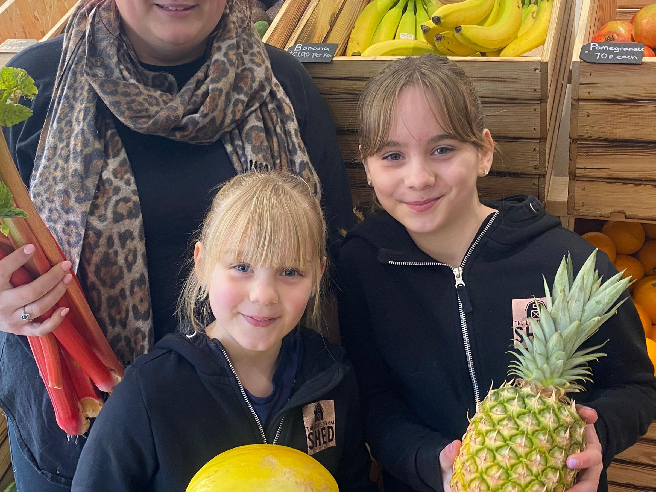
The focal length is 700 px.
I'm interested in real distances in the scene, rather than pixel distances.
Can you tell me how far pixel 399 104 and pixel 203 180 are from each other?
438 millimetres

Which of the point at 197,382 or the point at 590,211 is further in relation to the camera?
the point at 590,211

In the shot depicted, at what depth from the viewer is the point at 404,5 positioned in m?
2.26

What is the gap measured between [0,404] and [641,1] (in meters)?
2.41

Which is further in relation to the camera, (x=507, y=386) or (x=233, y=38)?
(x=233, y=38)

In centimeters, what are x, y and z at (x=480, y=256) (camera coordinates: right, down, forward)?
(31, 2, 143)

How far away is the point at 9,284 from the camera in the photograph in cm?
119

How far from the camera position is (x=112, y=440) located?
1229 millimetres

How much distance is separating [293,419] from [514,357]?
1.50ft

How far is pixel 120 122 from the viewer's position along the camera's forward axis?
4.82 feet

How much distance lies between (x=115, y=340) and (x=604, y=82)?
1.24 metres

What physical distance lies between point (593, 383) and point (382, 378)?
1.41 ft

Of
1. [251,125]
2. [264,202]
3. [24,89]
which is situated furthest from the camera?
[251,125]

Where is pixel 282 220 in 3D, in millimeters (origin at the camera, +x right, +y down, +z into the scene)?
(-82, -46, 1245)

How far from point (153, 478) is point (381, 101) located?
850 millimetres

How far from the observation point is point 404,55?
5.93ft

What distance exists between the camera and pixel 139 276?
4.63 feet

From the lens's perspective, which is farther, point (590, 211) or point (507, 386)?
point (590, 211)

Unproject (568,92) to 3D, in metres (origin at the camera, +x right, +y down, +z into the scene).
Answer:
(0.92, -0.59, 2.70)

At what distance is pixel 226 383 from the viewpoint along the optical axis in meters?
1.28

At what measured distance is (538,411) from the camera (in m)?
1.11

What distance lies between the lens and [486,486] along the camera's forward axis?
3.64 ft

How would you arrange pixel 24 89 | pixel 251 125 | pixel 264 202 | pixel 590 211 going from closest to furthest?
pixel 24 89 < pixel 264 202 < pixel 251 125 < pixel 590 211
